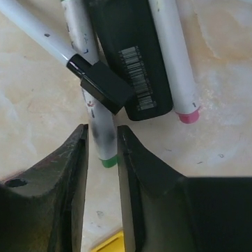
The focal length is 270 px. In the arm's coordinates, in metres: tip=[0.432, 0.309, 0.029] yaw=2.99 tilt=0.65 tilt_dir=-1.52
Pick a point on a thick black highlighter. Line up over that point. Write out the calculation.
Thick black highlighter: pixel (128, 39)
Going straight down, the gripper lands at: (103, 126)
Error right in the image ≈ 0.013 m
Error up in the image ≈ 0.048 m
Image right, in the arm's axes = (cos(yaw), sin(yaw)) = (cos(2.99), sin(2.99)) = (-0.989, 0.151)
Image up, in the arm's axes = (-sin(yaw), cos(yaw)) = (-0.151, -0.989)
Move = error right × image right + error up × image up = 0.013 × (-0.989, 0.151) + 0.048 × (-0.151, -0.989) = (-0.020, -0.046) m
Target = tip + move = (0.432, 0.309) + (-0.020, -0.046) = (0.412, 0.263) m
Distance to move = √((-0.020)² + (-0.046)²) = 0.050 m
Lined up already (within 0.02 m)? 0.050 ≥ 0.02, so no
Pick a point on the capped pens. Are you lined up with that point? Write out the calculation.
Capped pens: pixel (162, 26)
Going straight down, the gripper lands at: (103, 126)
Error right in the image ≈ 0.028 m
Error up in the image ≈ 0.054 m
Image right, in the arm's axes = (cos(yaw), sin(yaw)) = (cos(2.99), sin(2.99)) = (-0.989, 0.151)
Image up, in the arm's axes = (-sin(yaw), cos(yaw)) = (-0.151, -0.989)
Move = error right × image right + error up × image up = 0.028 × (-0.989, 0.151) + 0.054 × (-0.151, -0.989) = (-0.036, -0.049) m
Target = tip + move = (0.432, 0.309) + (-0.036, -0.049) = (0.396, 0.260) m
Distance to move = √((-0.036)² + (-0.049)²) = 0.061 m
Lined up (within 0.02 m)? 0.061 ≥ 0.02, so no
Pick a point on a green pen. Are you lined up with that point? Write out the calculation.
Green pen: pixel (71, 5)
Going straight down, the gripper lands at: (103, 126)
Error right in the image ≈ -0.016 m
Error up in the image ≈ 0.063 m
Image right, in the arm's axes = (cos(yaw), sin(yaw)) = (cos(2.99), sin(2.99)) = (-0.989, 0.151)
Image up, in the arm's axes = (-sin(yaw), cos(yaw)) = (-0.151, -0.989)
Move = error right × image right + error up × image up = -0.016 × (-0.989, 0.151) + 0.063 × (-0.151, -0.989) = (0.006, -0.065) m
Target = tip + move = (0.432, 0.309) + (0.006, -0.065) = (0.438, 0.244) m
Distance to move = √(0.006² + (-0.065)²) = 0.065 m
Lined up (within 0.02 m)? 0.065 ≥ 0.02, so no
